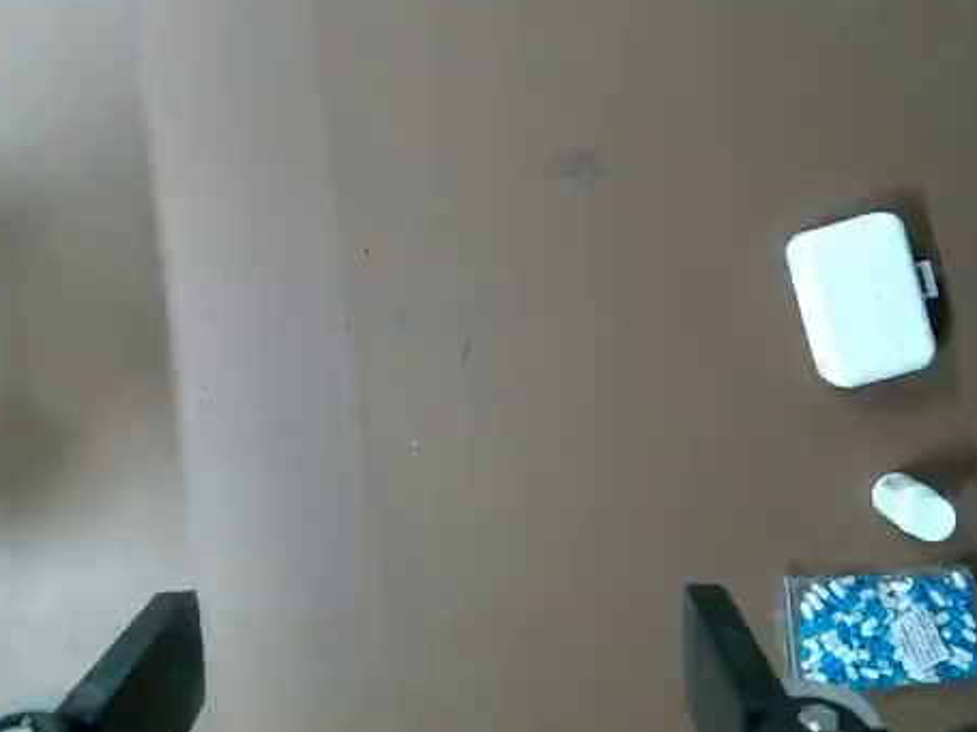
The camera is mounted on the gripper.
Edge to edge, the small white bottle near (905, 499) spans 3.4 cm.
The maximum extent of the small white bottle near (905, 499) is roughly 6.1 cm.
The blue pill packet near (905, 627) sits 57.5 cm from the camera.
